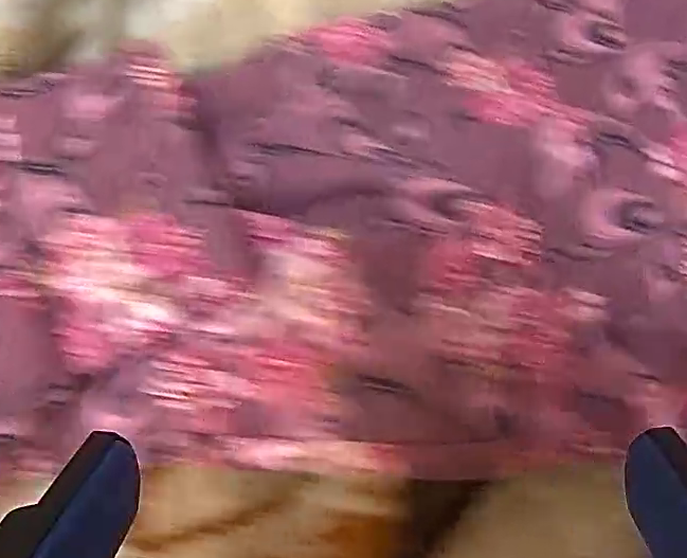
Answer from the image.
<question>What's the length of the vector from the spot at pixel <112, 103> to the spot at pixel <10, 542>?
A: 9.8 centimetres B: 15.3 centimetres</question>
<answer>B</answer>
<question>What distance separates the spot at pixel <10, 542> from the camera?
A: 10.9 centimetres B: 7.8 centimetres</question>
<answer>B</answer>
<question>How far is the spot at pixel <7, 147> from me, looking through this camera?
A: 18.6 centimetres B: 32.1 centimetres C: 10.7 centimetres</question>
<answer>A</answer>
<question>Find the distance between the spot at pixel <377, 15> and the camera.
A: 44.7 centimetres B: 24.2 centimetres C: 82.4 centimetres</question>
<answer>B</answer>
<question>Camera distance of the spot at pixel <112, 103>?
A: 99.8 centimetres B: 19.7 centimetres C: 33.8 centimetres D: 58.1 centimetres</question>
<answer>B</answer>
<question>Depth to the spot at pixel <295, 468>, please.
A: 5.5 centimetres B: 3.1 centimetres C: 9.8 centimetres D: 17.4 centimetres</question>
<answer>D</answer>
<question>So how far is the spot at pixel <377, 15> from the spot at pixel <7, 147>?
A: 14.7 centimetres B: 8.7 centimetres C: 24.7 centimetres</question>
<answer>A</answer>
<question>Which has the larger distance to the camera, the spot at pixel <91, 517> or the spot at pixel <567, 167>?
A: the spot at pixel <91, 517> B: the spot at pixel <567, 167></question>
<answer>B</answer>
